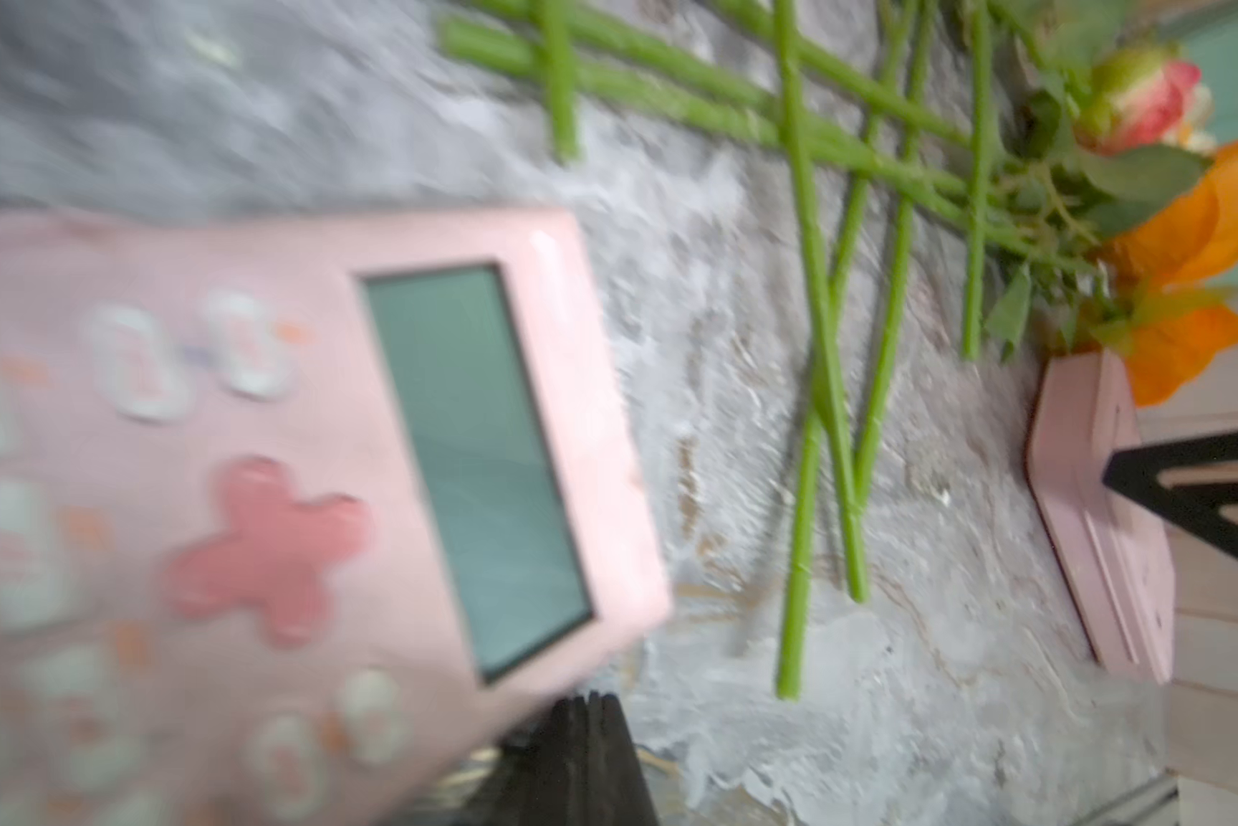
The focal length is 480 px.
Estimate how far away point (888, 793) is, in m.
0.162
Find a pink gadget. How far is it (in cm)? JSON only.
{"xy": [1110, 542], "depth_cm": 24.0}
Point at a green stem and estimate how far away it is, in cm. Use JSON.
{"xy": [981, 40], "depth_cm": 20.8}
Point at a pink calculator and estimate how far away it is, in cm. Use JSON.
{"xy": [284, 542], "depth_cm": 6.1}
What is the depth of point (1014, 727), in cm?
22.6
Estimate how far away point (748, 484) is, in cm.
12.8
